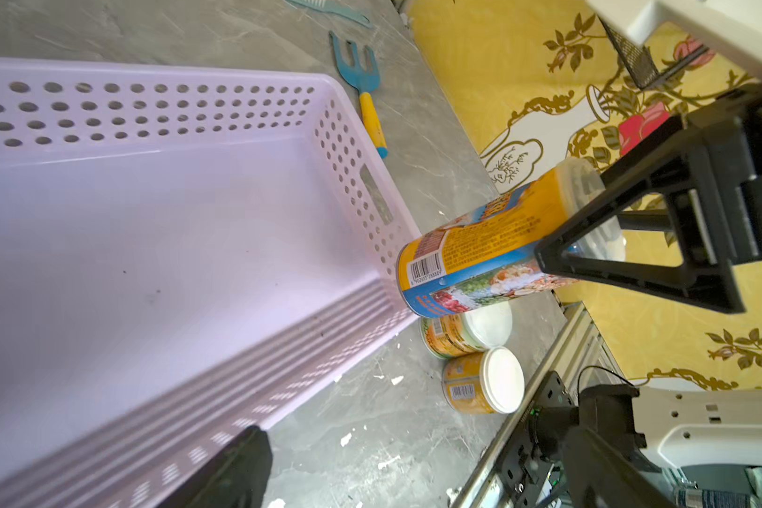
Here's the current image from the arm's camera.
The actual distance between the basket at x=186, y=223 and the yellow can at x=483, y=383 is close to 32.4 cm.
